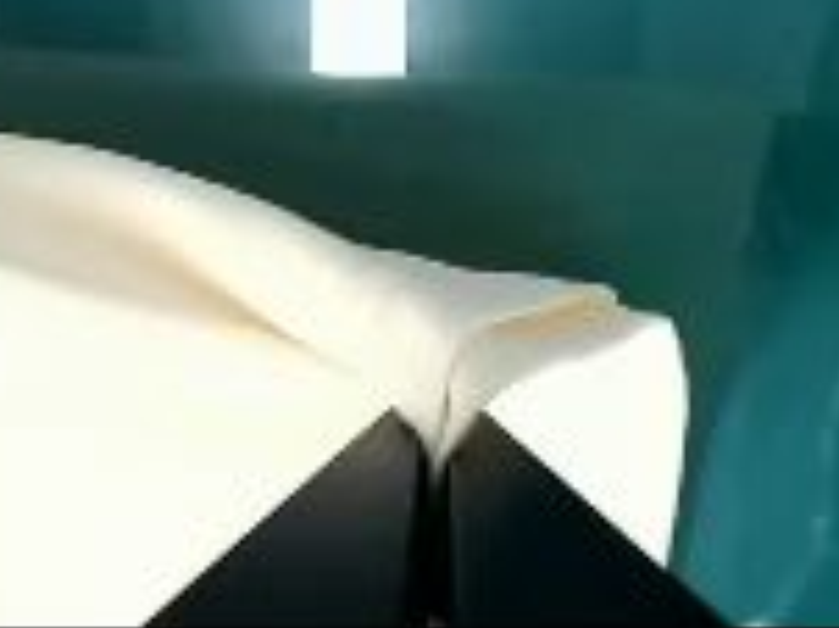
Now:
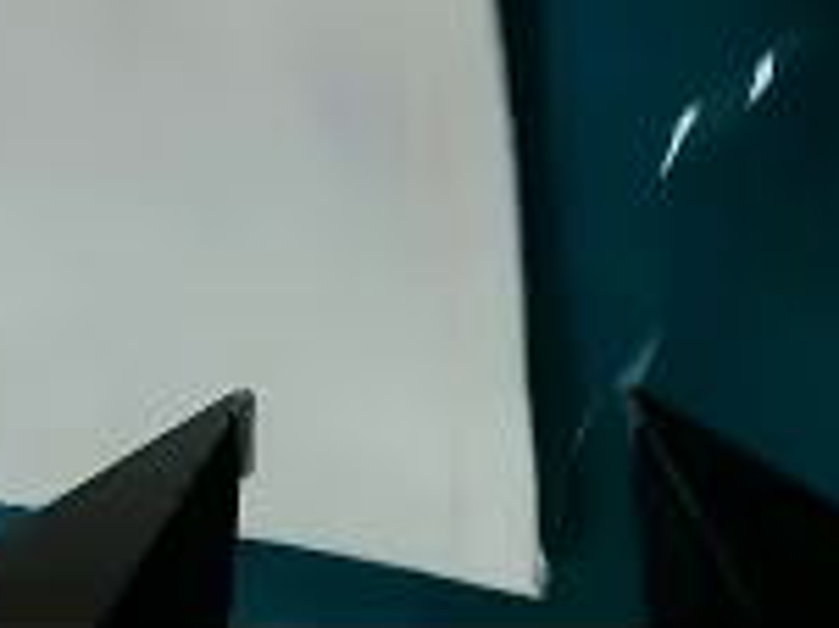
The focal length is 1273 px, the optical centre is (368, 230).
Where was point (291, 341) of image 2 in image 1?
out of view
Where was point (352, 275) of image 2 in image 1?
out of view
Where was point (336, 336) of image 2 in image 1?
out of view
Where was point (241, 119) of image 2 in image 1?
out of view
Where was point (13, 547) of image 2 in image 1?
on the gripper
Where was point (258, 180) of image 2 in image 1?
out of view
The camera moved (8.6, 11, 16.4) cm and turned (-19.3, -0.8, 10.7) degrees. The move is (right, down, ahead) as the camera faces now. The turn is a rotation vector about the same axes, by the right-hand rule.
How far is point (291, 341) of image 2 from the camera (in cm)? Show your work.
Match in image 1: out of view, so can't triangulate
Depth by eye ~ 27.2 cm
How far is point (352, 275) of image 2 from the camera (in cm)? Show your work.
Match in image 1: out of view, so can't triangulate
Depth by eye ~ 25.8 cm
